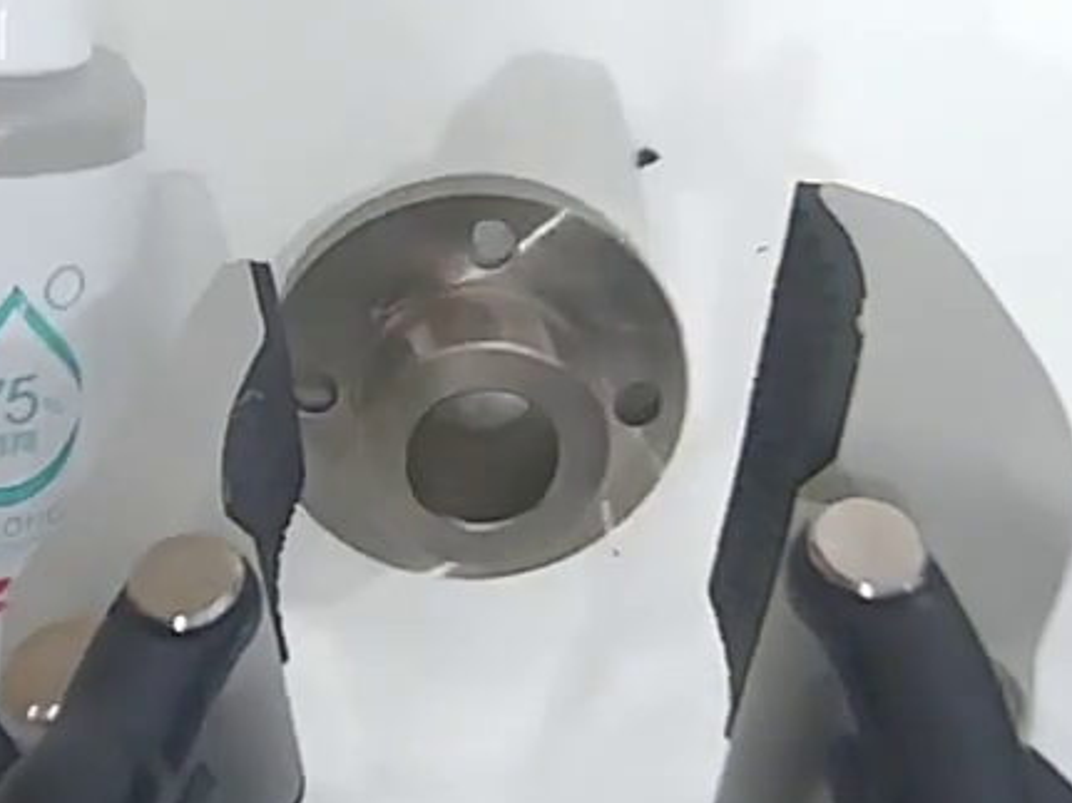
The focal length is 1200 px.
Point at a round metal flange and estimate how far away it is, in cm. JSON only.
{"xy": [486, 411], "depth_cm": 14.8}
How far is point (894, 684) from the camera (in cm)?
7.8
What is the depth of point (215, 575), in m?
0.087
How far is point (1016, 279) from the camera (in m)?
0.162
